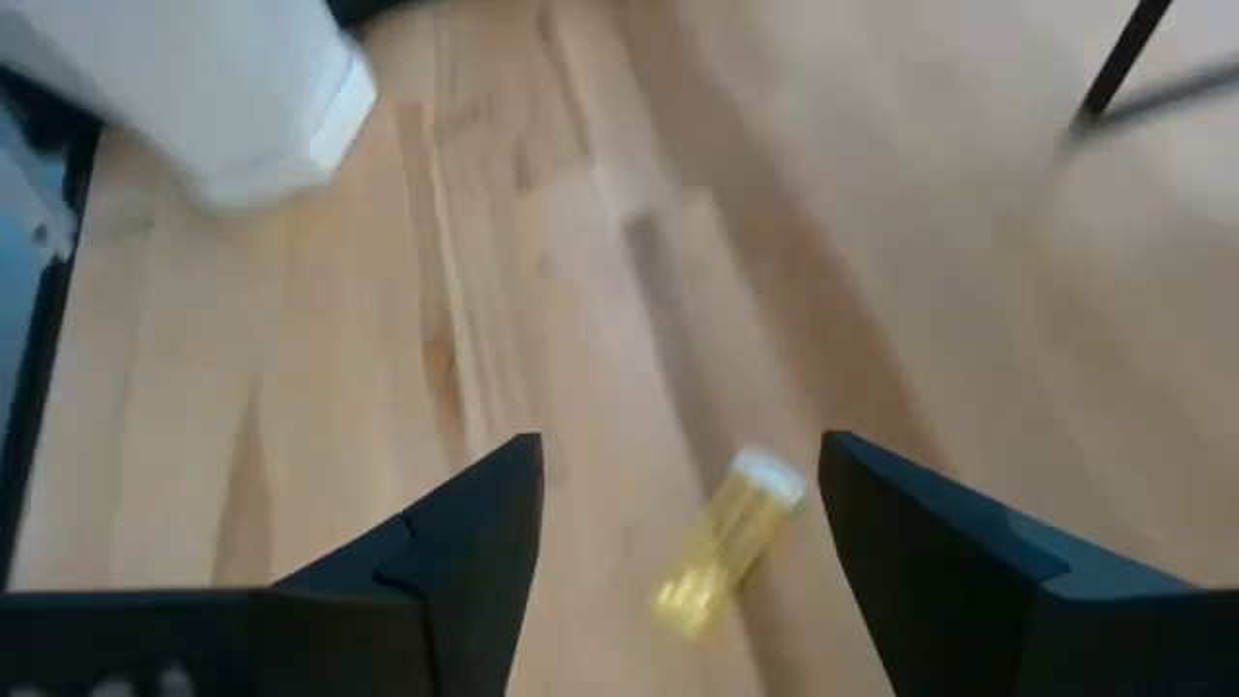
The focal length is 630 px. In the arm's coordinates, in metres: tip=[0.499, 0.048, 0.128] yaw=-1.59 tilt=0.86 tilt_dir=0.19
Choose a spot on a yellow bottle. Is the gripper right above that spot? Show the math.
Yellow bottle: pixel (726, 541)
Spot straight below the gripper: (750, 563)
Offset right in the picture ≈ -0.007 m
Offset up in the picture ≈ 0.008 m
Picture right, in the arm's axes = (cos(yaw), sin(yaw)) = (cos(-1.59), sin(-1.59)) = (-0.019, -1.000)
Picture up, in the arm's axes = (-sin(yaw), cos(yaw)) = (1.000, -0.019)
Move = offset right × picture right + offset up × picture up = -0.007 × (-0.019, -1.000) + 0.008 × (1.000, -0.019) = (0.008, 0.007) m
New position = tip + move = (0.499, 0.048) + (0.008, 0.007) = (0.507, 0.055) m
Distance to move = √(0.008² + 0.007²) = 0.011 m
Lined up (within 0.02 m)? 0.011 < 0.02, so yes
